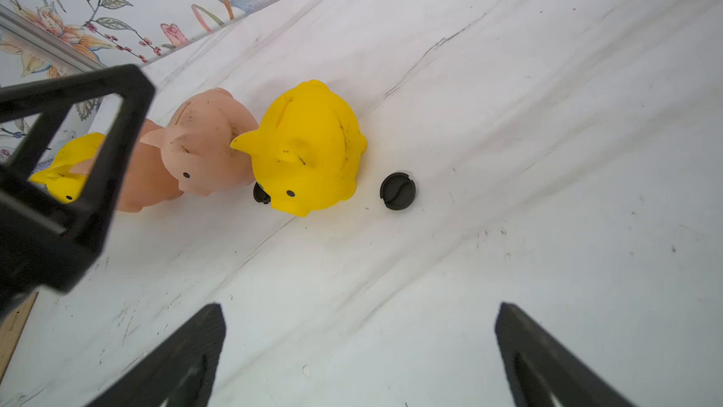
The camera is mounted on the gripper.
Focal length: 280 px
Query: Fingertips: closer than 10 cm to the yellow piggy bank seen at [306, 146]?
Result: No
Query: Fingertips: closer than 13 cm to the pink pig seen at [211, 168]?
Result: No
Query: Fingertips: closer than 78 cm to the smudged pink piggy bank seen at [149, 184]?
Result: Yes
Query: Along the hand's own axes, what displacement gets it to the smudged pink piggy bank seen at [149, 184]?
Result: Left by 27.3 cm, then down by 10.0 cm, then forward by 25.3 cm
